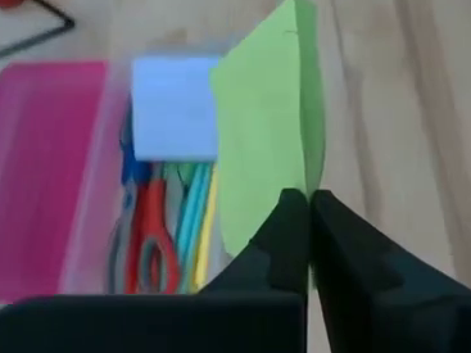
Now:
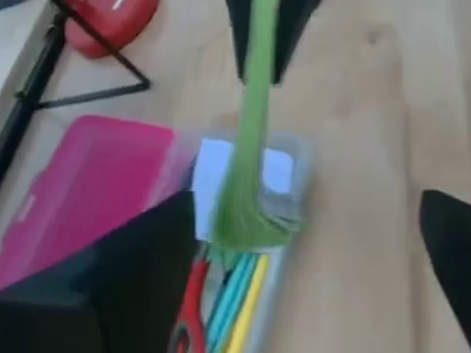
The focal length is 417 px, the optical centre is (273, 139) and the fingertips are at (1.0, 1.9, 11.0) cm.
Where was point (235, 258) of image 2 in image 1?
[190, 172]
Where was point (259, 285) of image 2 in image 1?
[218, 192]
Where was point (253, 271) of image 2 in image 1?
[209, 182]
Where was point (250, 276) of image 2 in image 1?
[208, 187]
